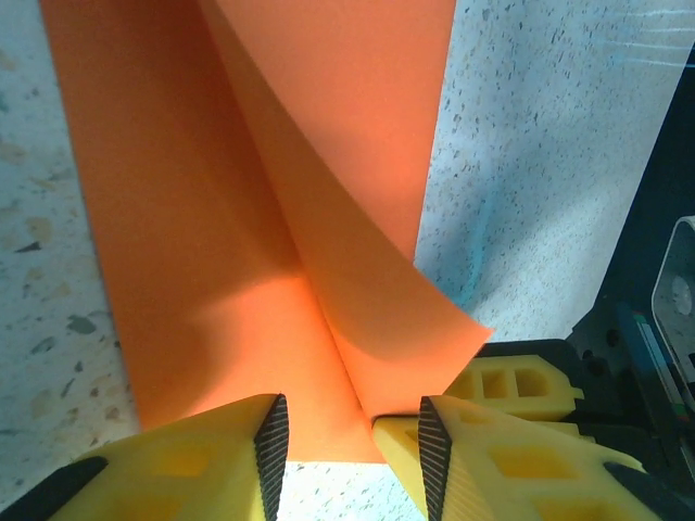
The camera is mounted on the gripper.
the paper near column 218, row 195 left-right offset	Left 3 centimetres
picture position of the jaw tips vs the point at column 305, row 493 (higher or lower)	Higher
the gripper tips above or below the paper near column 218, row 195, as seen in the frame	Below
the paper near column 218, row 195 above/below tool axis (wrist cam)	Up 5 centimetres
